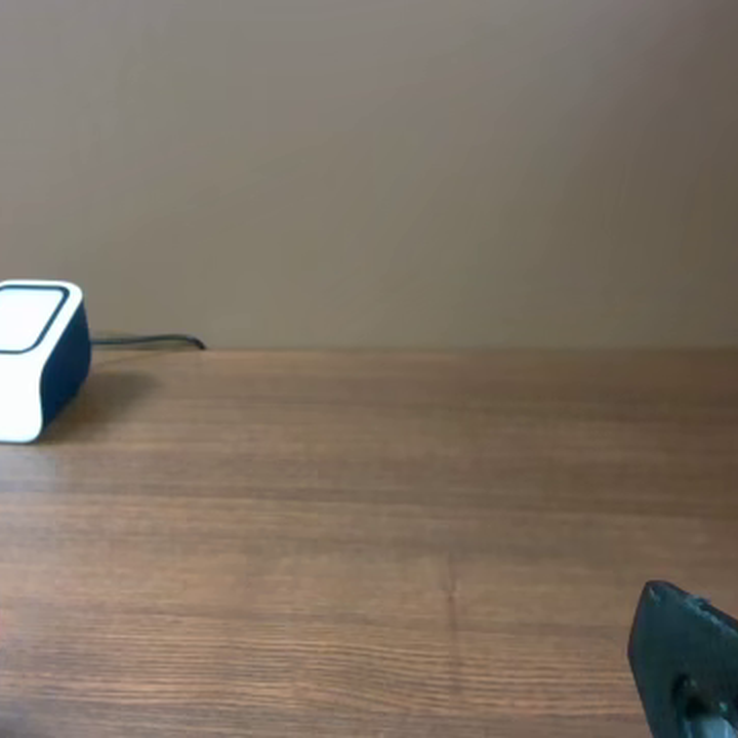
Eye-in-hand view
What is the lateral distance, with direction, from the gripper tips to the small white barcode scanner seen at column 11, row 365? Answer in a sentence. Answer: Centering the tool tip on the small white barcode scanner seen at column 11, row 365 calls for a sideways translation of 22.0 cm to the left.
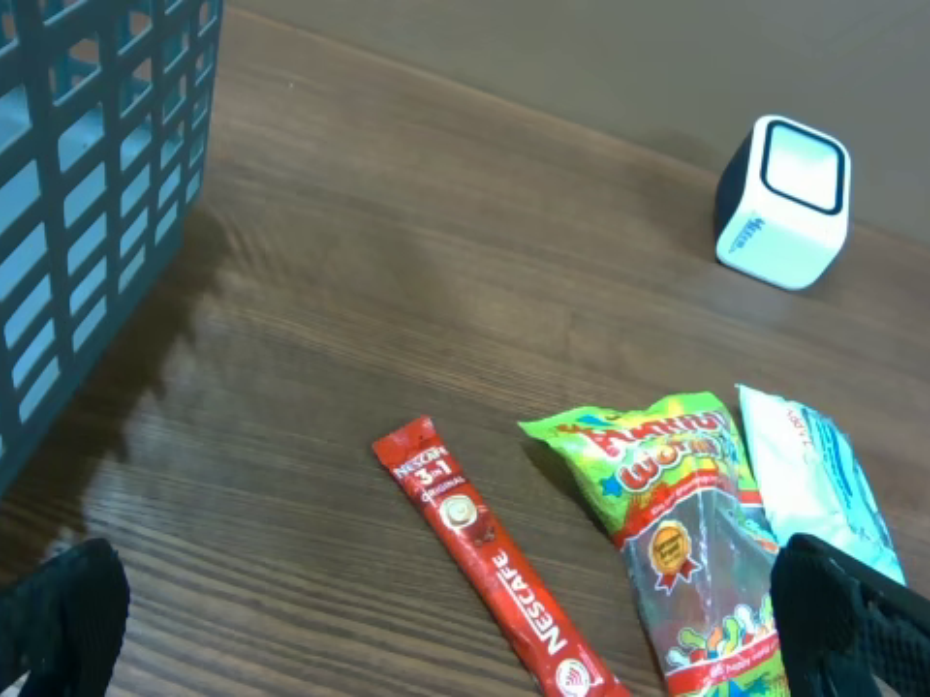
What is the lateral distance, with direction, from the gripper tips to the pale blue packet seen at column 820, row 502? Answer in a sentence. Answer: Centering the tool tip on the pale blue packet seen at column 820, row 502 calls for a sideways translation of 19.8 cm to the right.
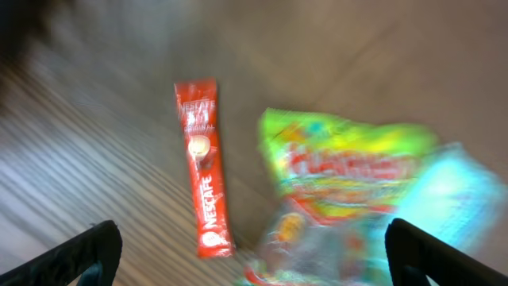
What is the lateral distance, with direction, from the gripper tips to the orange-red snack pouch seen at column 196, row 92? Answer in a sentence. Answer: Centering the tool tip on the orange-red snack pouch seen at column 196, row 92 calls for a sideways translation of 4.8 cm to the left.
